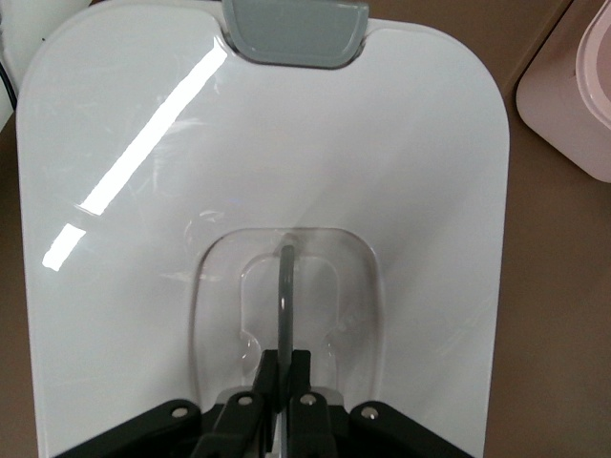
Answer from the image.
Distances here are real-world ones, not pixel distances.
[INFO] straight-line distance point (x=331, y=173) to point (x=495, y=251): 4 inches.
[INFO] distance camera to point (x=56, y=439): 6 inches.
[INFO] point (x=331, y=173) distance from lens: 7 inches.
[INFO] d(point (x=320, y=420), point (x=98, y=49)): 6 inches.
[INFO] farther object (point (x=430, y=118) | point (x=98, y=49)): Point (x=430, y=118).
